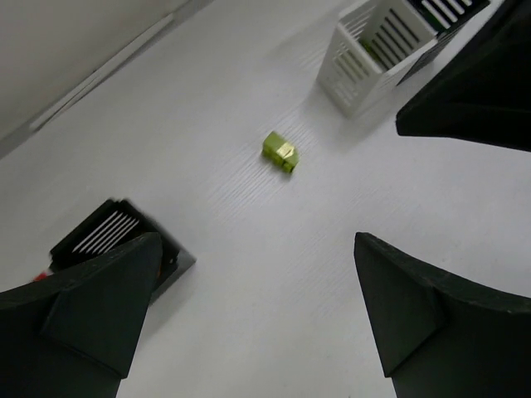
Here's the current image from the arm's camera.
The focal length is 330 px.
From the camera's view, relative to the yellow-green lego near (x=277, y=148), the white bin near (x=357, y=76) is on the right.
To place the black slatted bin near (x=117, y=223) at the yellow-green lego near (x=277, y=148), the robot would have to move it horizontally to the right in the image.
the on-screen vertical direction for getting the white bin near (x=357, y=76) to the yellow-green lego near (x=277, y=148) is down
